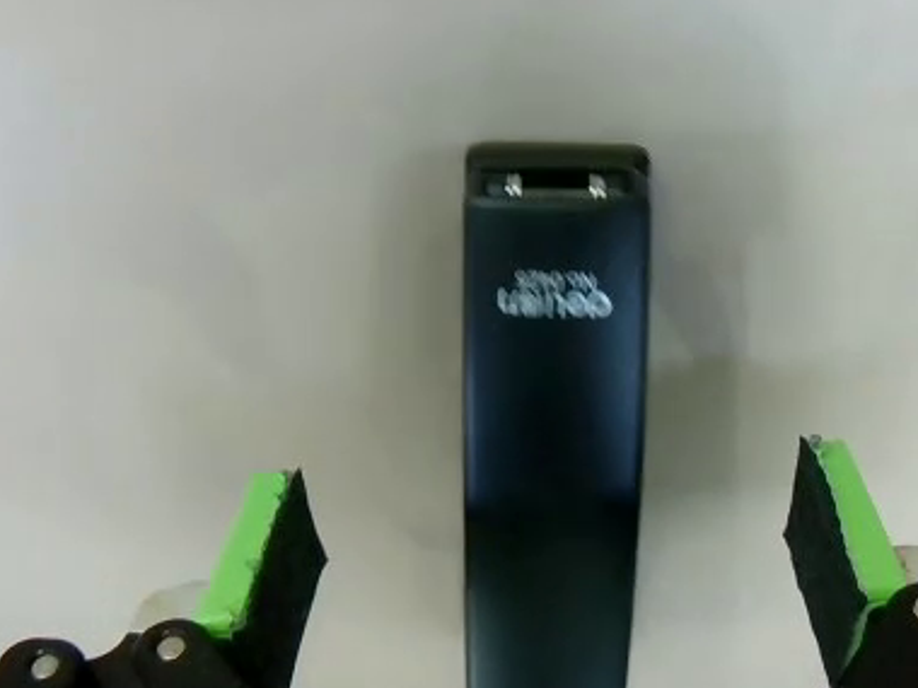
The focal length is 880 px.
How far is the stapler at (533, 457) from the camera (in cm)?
13.8
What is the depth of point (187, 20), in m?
0.161
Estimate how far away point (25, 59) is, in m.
0.166
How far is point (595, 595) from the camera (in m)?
0.136
